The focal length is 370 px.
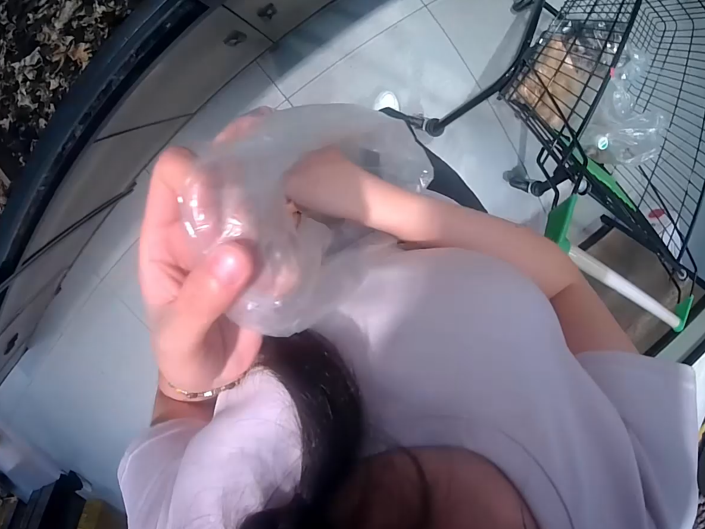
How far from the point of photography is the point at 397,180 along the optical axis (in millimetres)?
303

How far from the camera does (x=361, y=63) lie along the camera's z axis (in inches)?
42.75

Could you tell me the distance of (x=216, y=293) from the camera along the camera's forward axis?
12.1cm

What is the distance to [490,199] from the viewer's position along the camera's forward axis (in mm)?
1317

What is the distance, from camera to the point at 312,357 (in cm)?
17.2

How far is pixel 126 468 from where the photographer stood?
0.222 metres

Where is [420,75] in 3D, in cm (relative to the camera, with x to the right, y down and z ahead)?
(22.8, -63.8, 110.6)

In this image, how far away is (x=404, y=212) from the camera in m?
0.259

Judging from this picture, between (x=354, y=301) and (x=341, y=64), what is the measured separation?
1111mm

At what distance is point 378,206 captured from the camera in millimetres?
254

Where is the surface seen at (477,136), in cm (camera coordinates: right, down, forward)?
(45.4, -46.0, 121.8)

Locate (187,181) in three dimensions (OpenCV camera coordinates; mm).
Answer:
(-56, -27, 113)

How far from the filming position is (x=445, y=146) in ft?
3.959
